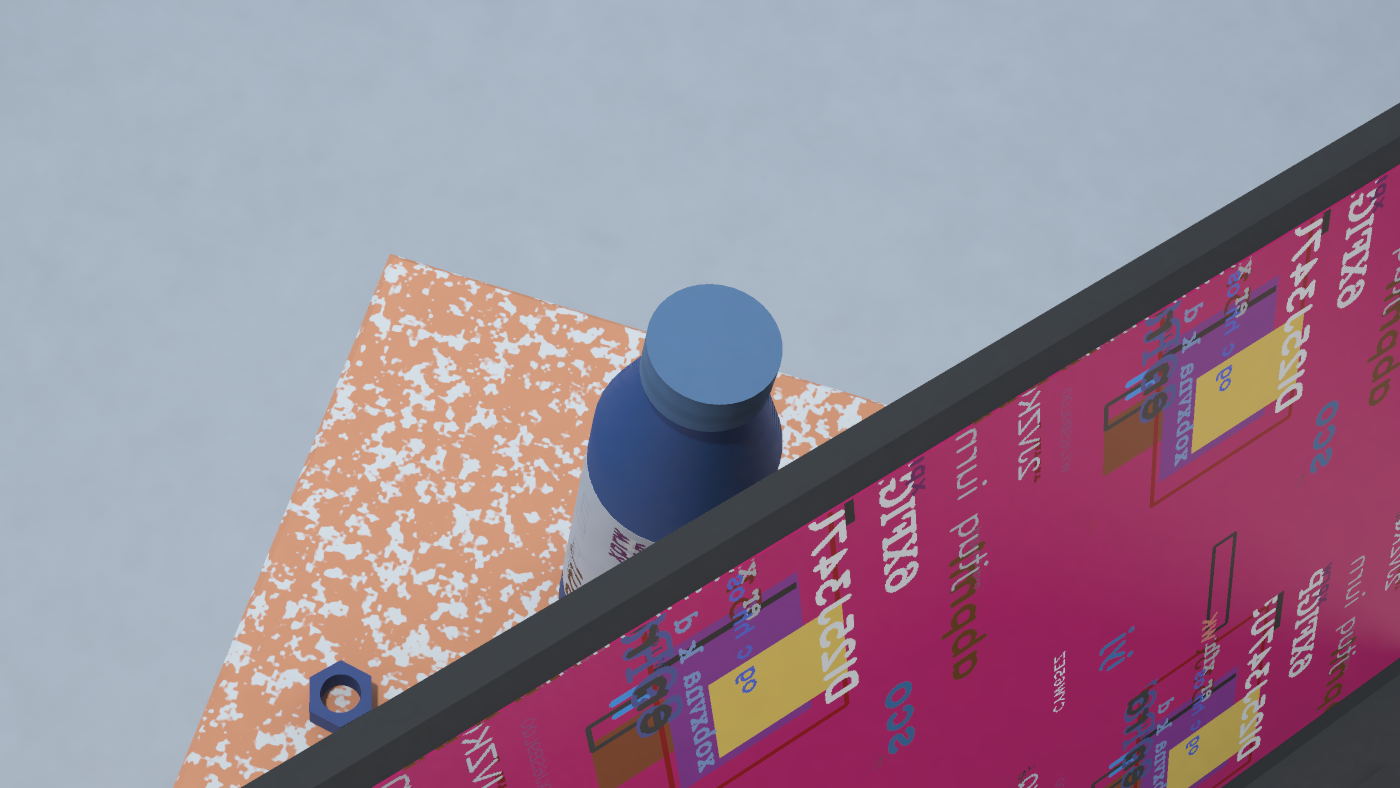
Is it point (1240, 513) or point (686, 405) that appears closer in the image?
point (686, 405)

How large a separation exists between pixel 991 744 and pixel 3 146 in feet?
4.650

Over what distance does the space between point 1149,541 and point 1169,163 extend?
145.2 cm

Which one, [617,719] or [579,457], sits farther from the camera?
[579,457]

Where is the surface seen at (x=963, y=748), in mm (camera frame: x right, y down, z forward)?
(58, 78, 475)

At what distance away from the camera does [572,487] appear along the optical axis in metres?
0.606

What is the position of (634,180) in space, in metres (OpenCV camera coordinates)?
(-0.055, -0.178, 1.791)

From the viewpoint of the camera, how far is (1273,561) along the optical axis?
1.695 ft

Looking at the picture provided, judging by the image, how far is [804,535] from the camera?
1.304 ft

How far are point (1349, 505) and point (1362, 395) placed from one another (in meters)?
0.038

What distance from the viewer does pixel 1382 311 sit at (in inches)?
19.04

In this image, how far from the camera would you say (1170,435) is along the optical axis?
45.7cm

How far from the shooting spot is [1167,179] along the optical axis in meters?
1.866

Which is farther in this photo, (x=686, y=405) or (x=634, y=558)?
(x=686, y=405)

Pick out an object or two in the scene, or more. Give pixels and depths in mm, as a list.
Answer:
- bottle (677, 428): 475 mm

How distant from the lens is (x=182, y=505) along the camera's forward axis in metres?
1.601

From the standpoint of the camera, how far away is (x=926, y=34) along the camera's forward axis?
6.250ft

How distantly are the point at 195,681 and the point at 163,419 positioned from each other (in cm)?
21.3
